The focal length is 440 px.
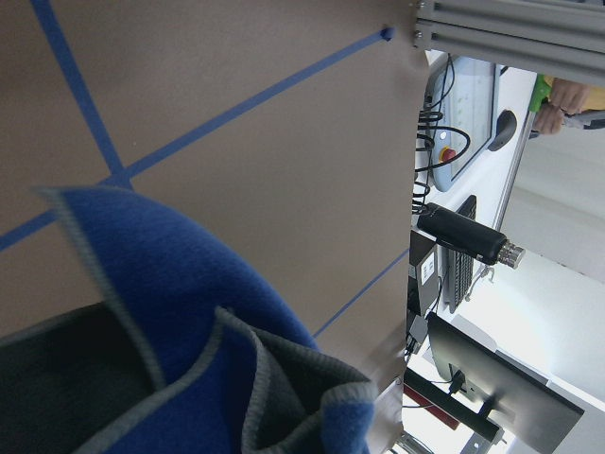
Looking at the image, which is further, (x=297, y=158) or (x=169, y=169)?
(x=297, y=158)

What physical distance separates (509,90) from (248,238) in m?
0.859

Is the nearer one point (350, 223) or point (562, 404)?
point (350, 223)

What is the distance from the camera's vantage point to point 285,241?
0.522 metres

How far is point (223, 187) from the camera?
0.415 metres

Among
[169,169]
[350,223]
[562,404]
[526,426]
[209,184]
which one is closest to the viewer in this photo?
[169,169]

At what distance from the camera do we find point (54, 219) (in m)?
0.315

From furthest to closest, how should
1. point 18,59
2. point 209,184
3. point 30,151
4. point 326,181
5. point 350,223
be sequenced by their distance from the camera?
point 350,223, point 326,181, point 209,184, point 30,151, point 18,59

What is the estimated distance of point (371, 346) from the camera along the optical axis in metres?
0.857

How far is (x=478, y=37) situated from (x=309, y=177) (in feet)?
0.755

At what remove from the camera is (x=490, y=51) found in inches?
18.09

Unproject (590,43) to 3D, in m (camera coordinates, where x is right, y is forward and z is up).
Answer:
(0.255, 0.388, 0.165)

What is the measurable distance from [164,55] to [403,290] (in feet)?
2.165

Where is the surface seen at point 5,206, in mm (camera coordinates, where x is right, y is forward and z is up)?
(-196, 288, 15)

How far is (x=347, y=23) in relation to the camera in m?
0.435

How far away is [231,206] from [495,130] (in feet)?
2.677

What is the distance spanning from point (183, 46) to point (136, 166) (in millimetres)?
98

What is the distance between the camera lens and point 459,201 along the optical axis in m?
1.142

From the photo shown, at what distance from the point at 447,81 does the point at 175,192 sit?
1.870 feet

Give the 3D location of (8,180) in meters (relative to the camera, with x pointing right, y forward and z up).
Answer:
(-0.190, 0.283, 0.032)

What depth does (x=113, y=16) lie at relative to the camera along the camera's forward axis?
0.936 feet

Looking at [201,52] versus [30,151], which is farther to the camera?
[201,52]

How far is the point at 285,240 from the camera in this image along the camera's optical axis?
521 millimetres
